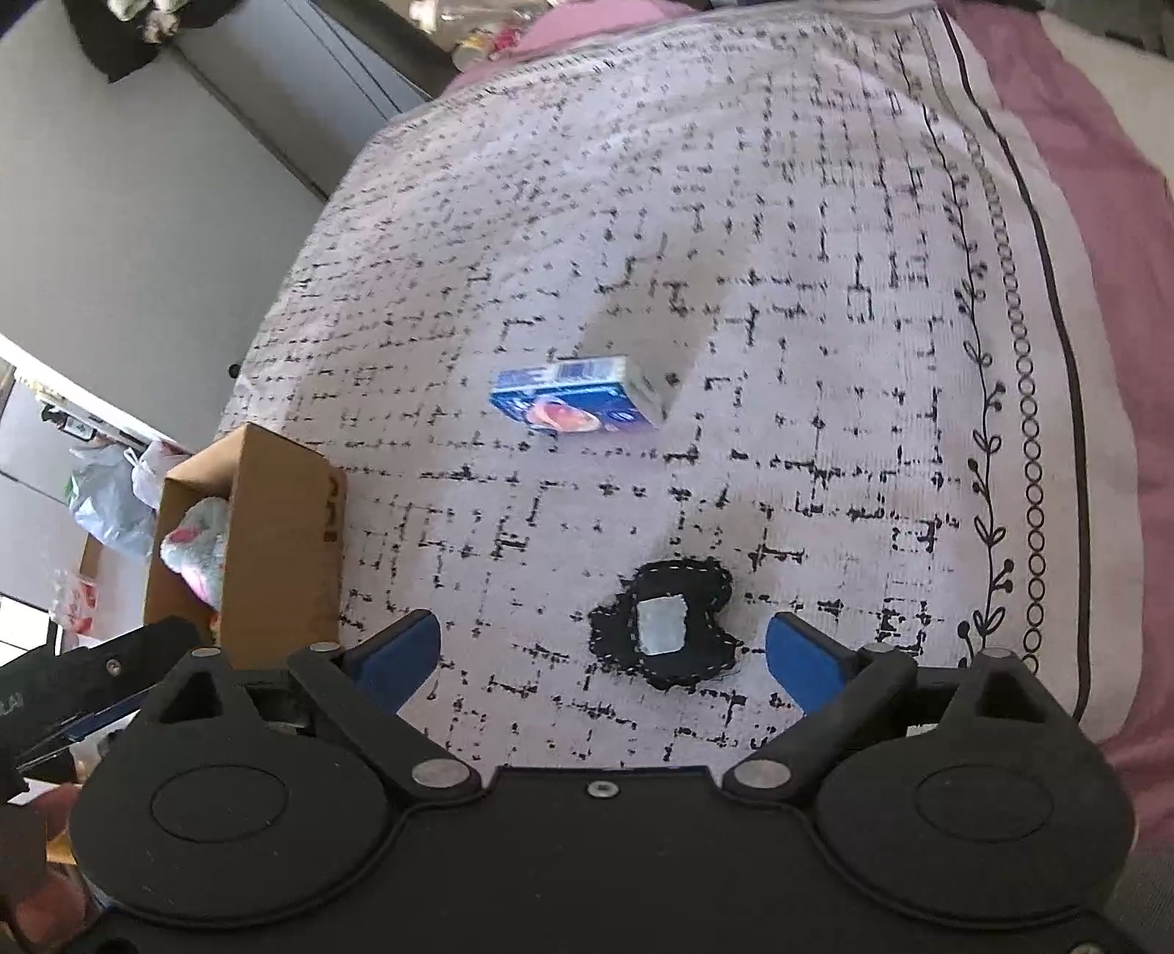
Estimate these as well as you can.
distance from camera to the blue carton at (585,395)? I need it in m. Looks like 0.246 meters.
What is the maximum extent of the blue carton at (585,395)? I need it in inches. Estimated 3.1 inches.
